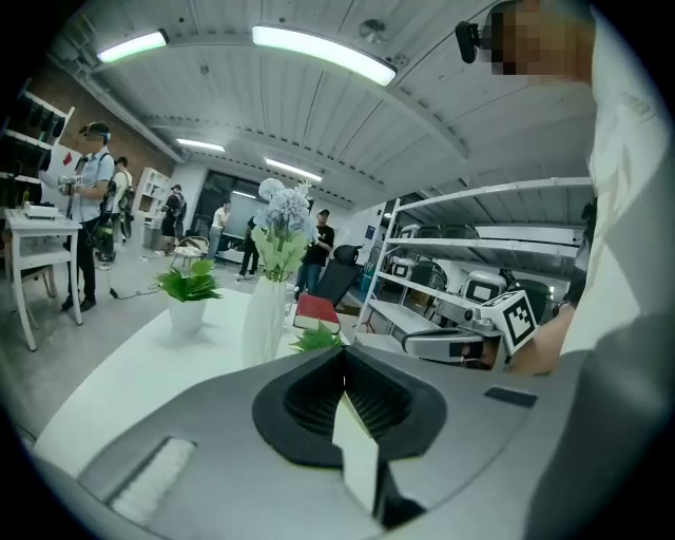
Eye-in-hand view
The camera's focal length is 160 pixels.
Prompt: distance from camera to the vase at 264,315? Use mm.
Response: Estimated at 248 millimeters.

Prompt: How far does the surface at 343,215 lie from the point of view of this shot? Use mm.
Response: Maybe 4771 millimeters.

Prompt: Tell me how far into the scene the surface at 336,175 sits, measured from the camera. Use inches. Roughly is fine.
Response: It's roughly 133 inches from the lens.

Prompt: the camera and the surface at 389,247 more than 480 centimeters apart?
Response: Nope

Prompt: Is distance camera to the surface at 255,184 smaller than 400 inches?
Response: Yep

